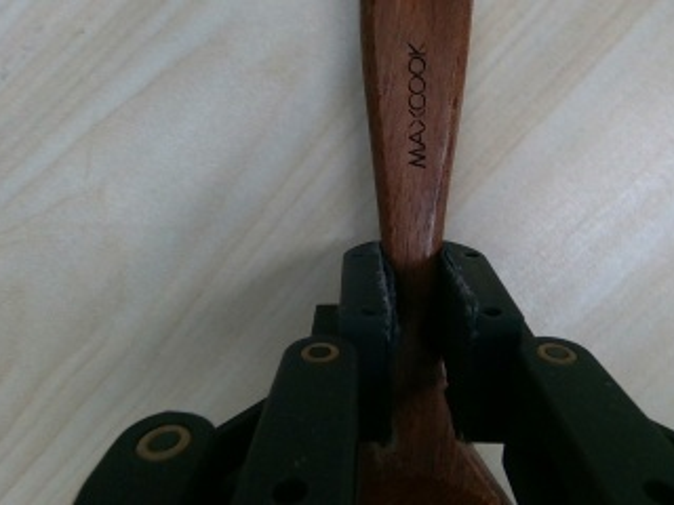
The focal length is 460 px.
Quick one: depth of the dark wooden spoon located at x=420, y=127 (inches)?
3.3in

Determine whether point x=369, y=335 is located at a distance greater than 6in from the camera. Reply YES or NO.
NO

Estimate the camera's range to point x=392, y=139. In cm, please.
8.4cm

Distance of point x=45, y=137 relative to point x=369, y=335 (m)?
0.092m

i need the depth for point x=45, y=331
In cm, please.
11.6cm

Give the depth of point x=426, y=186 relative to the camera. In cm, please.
8.4cm

